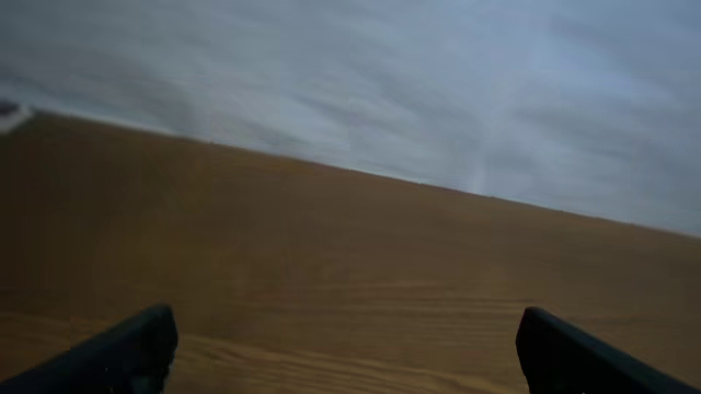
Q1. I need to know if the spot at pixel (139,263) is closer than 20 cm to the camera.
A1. no

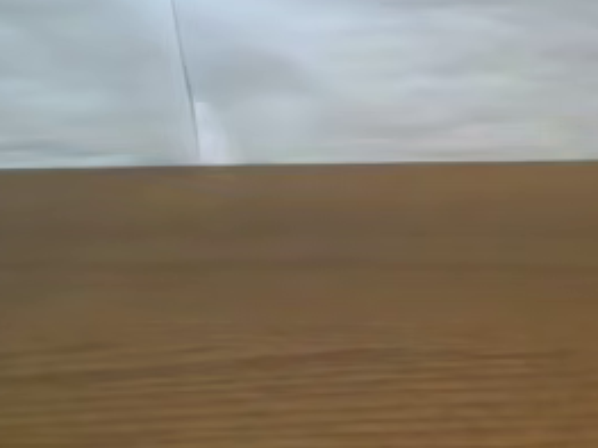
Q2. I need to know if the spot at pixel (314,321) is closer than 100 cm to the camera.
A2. yes

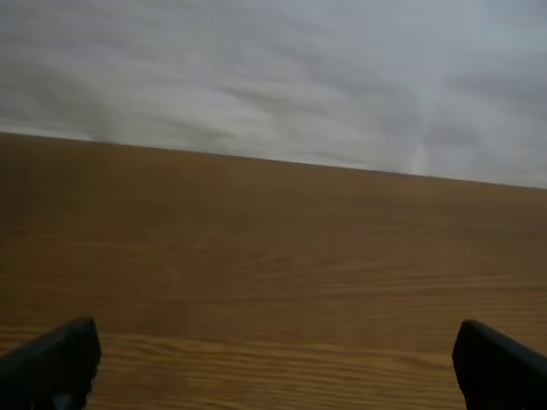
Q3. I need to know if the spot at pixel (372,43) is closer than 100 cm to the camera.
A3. yes

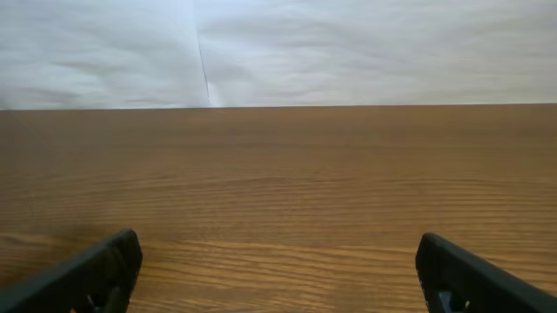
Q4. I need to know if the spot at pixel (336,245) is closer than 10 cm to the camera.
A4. no

